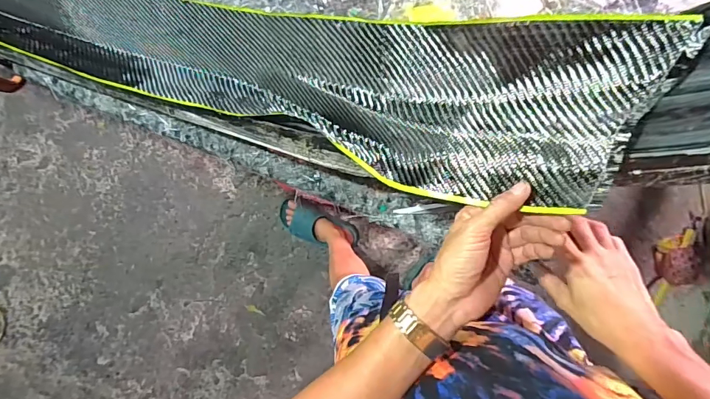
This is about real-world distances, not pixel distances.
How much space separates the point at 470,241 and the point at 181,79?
431 mm

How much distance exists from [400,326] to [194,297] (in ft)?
4.169

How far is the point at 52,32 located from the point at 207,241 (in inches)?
37.65

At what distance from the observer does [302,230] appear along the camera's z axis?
1395 millimetres

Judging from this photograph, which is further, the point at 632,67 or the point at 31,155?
the point at 31,155

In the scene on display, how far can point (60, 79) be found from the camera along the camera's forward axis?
0.601m

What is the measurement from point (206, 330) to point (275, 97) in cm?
115.6

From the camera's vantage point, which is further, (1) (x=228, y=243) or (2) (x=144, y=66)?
(1) (x=228, y=243)

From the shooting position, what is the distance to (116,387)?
1.509 meters

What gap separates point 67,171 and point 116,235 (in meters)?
0.286

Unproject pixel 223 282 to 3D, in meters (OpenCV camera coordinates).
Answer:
(-0.454, 0.282, 1.439)

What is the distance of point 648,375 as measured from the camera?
409 millimetres

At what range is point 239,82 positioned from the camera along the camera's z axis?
0.546 m

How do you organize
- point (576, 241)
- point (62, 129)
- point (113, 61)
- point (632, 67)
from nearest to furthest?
point (632, 67) < point (576, 241) < point (113, 61) < point (62, 129)

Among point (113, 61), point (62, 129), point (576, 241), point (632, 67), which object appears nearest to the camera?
point (632, 67)

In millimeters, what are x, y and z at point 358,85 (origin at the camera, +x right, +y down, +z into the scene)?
(3, -128, 472)

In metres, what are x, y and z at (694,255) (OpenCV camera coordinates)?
(1.042, 0.171, 1.388)

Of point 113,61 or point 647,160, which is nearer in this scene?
point 647,160

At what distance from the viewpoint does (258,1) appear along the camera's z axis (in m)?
0.588

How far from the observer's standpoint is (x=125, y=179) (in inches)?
56.29

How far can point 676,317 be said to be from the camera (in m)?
1.393

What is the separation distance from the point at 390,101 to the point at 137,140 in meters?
1.225

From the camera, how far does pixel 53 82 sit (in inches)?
24.13
